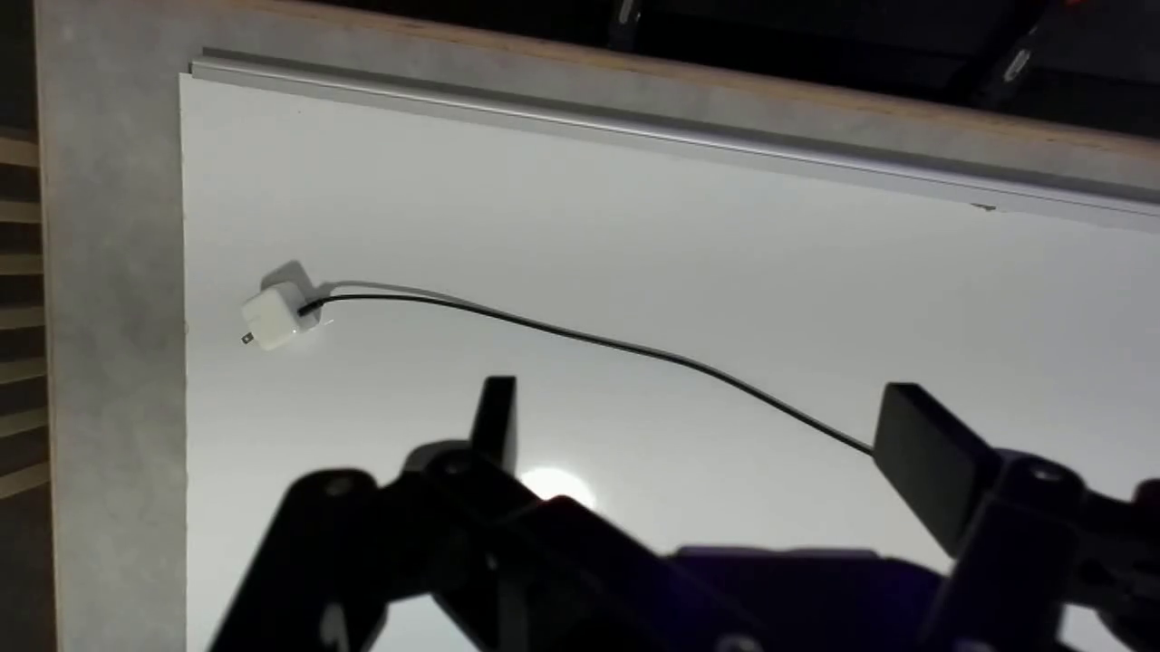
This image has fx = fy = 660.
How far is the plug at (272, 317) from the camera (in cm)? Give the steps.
Physical span ≈ 5.6 cm
Edge pixels: (246, 333), (305, 298)
Span in the image = sqrt((305 - 246)^2 + (333 - 298)^2) = 69 px
Distance = focal length * physical span / span in the image = 660 * 5.6 / 69 = 53.6 cm
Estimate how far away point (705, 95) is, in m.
0.463
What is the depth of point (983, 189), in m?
0.433
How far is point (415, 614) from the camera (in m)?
0.622
